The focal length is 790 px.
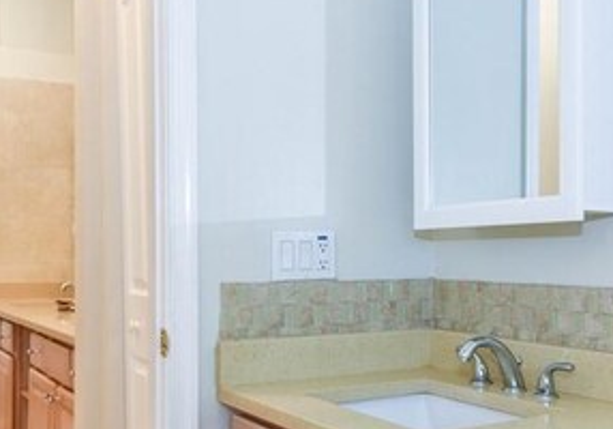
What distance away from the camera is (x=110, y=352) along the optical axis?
2.41 m

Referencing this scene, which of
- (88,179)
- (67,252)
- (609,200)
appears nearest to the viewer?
(609,200)

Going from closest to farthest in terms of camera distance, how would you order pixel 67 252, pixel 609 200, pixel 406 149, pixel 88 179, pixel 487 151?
pixel 609 200 < pixel 487 151 < pixel 406 149 < pixel 88 179 < pixel 67 252

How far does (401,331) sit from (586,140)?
0.78 m

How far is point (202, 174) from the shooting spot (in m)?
1.76

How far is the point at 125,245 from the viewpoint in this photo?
2.40 meters

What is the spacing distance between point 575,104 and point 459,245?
2.11 feet

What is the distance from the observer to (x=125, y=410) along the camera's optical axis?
241cm

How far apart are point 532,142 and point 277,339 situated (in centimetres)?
72

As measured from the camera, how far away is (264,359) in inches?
70.2

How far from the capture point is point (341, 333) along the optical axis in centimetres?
189

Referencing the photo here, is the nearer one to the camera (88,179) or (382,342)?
(382,342)

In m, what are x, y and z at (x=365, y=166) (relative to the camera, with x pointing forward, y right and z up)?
(1.94, 0.15, 0.12)

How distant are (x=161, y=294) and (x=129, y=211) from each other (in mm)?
663

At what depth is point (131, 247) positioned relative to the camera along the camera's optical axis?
2350 millimetres

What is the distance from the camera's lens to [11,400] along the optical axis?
12.5 ft

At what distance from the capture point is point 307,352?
6.02ft

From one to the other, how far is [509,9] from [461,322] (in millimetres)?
764

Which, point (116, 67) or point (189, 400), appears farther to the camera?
point (116, 67)

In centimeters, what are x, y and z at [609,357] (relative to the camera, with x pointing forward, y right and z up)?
(147, 59, -28)

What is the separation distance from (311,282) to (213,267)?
235 millimetres

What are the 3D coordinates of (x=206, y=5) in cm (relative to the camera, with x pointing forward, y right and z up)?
(177, -21, 45)

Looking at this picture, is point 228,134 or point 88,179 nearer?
point 228,134
